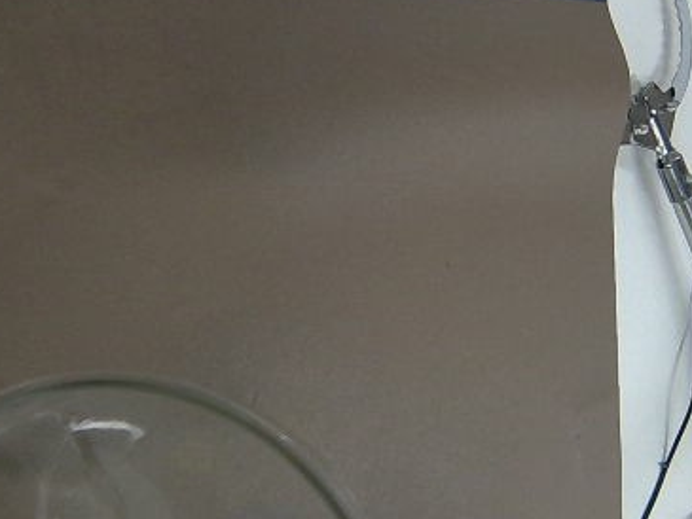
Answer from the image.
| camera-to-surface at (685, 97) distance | 66.1 cm. |
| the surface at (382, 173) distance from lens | 34.0 cm. |
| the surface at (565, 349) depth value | 41.7 cm. |
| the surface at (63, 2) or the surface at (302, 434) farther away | The surface at (302, 434). |
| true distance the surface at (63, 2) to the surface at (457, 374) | 21.3 cm. |
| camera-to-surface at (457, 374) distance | 37.2 cm. |
